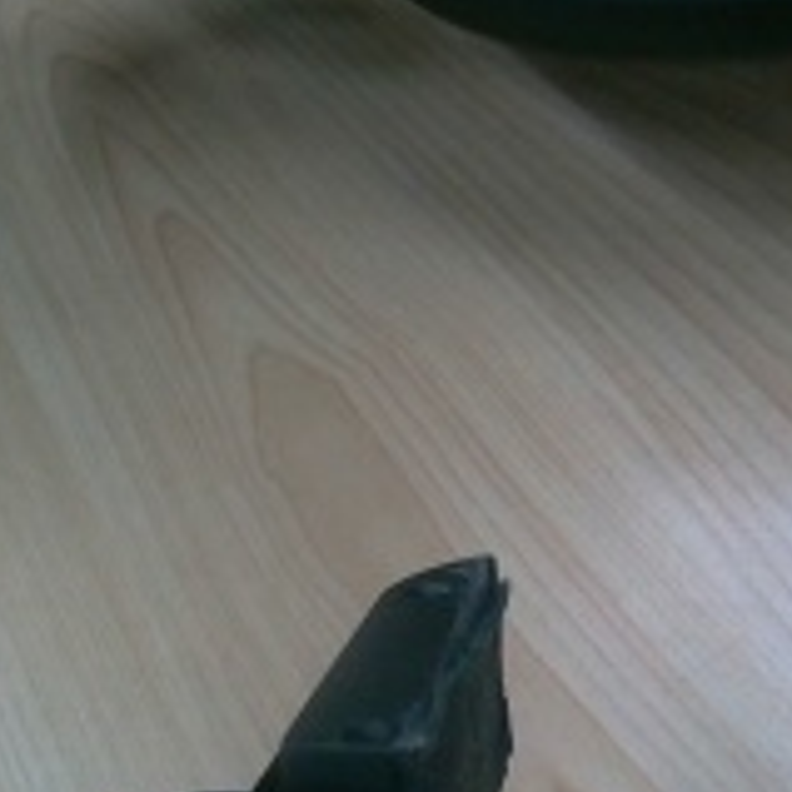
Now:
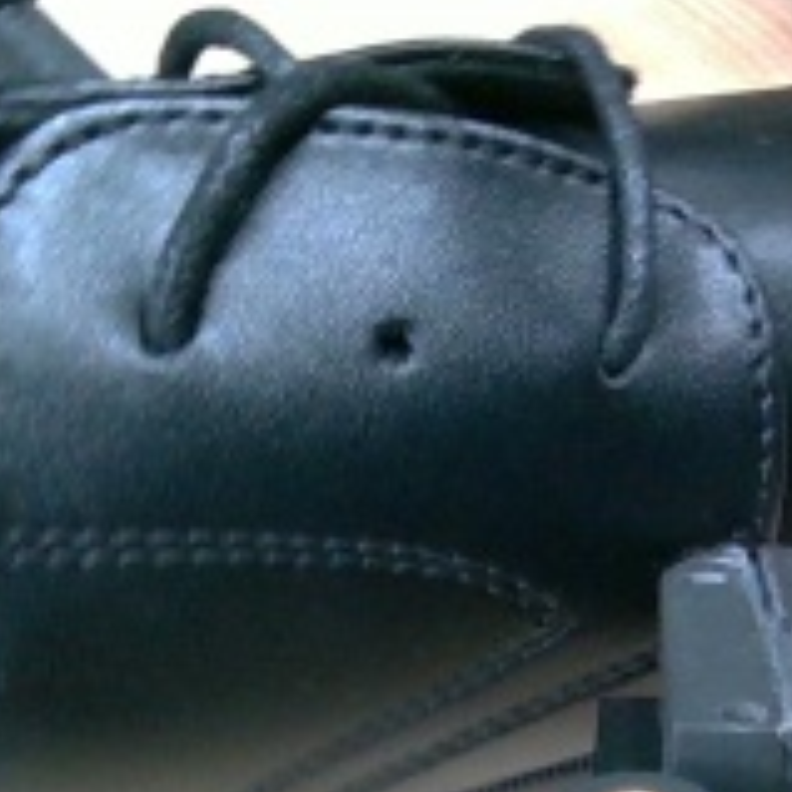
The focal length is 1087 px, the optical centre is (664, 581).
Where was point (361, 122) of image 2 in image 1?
out of view
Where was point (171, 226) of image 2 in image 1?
out of view
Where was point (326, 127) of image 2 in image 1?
out of view
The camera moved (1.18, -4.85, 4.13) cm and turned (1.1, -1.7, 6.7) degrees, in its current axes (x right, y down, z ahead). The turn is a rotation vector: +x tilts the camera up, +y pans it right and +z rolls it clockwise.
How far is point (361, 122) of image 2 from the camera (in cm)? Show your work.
Match in image 1: out of view, so can't triangulate
Depth by eye: about 9.2 cm
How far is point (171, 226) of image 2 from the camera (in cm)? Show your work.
Match in image 1: out of view, so can't triangulate
Depth by eye: about 8.8 cm
